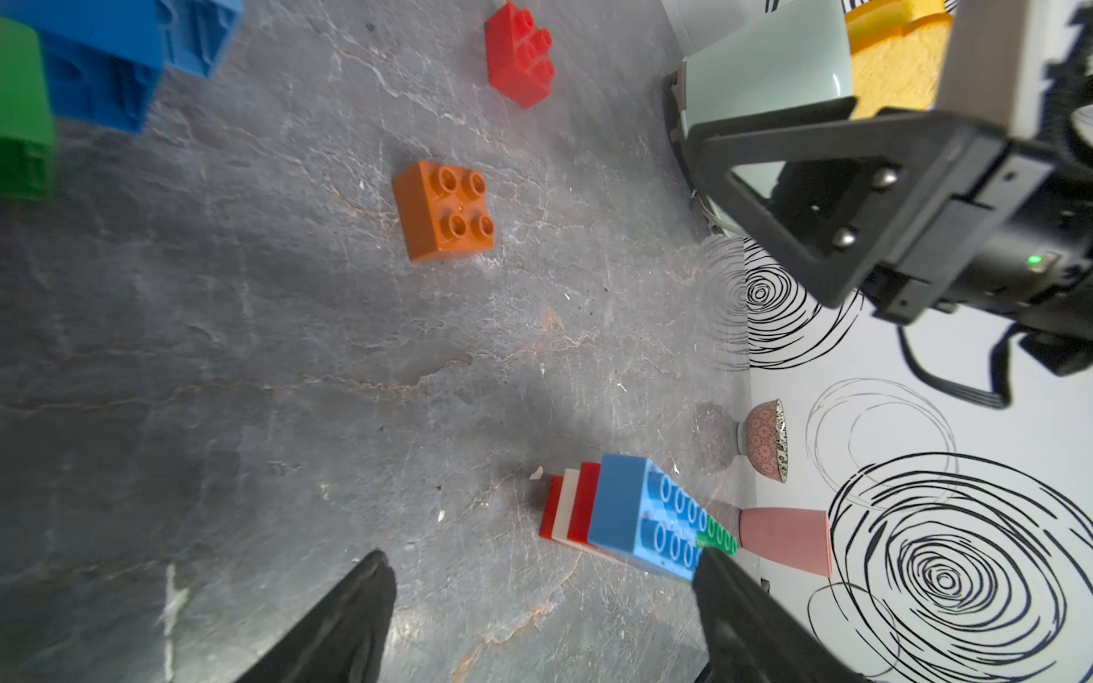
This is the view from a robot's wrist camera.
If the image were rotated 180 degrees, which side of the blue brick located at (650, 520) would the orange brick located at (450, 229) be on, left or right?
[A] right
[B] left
A
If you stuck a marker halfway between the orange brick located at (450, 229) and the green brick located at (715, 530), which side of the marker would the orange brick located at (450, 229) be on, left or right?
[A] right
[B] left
B
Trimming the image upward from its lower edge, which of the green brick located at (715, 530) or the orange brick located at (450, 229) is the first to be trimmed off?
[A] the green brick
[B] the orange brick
A
